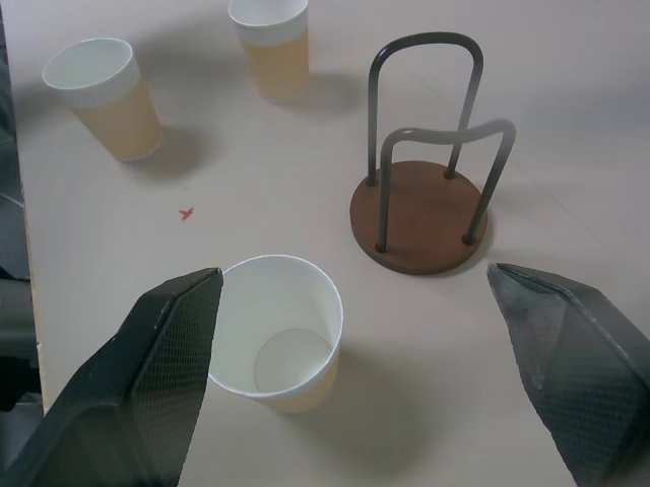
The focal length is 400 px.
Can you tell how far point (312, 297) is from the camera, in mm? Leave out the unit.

228

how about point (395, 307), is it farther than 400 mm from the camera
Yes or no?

No.

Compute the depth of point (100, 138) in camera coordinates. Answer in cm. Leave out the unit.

34.6

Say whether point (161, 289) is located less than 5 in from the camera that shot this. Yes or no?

Yes.

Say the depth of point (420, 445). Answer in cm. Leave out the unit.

22.9

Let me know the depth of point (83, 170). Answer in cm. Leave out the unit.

37.6

